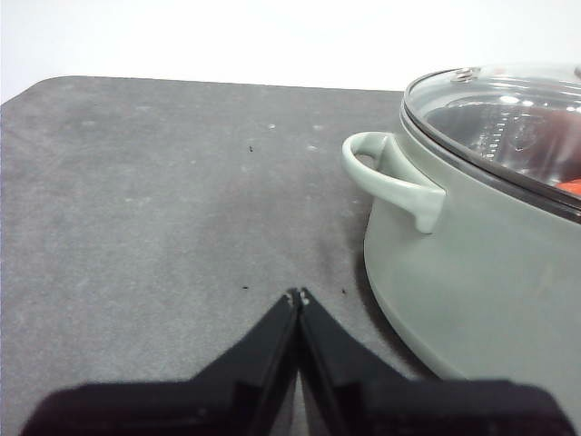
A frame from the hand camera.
How far is point x=90, y=135 from me, looking through this camera? In millimetres, please.
Answer:
I'd say 506 mm.
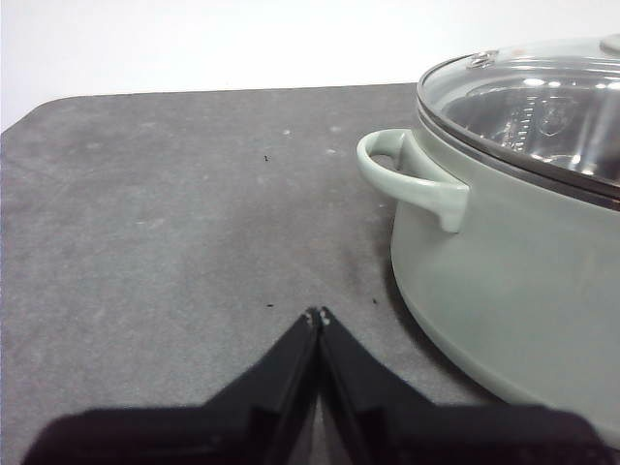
How far is point x=433, y=39 from me, looking through this camera? In millimetres, please.
Answer:
I'd say 731 mm.
